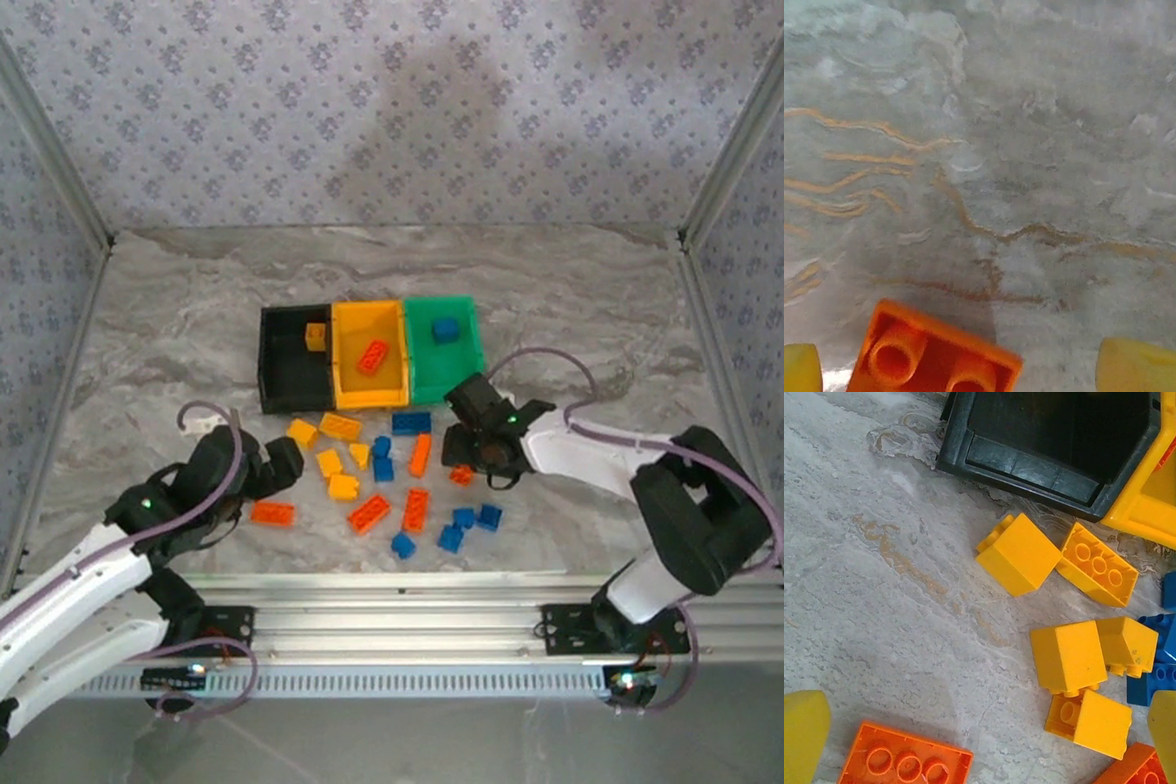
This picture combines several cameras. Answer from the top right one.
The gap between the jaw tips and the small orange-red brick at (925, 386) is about 11 mm.
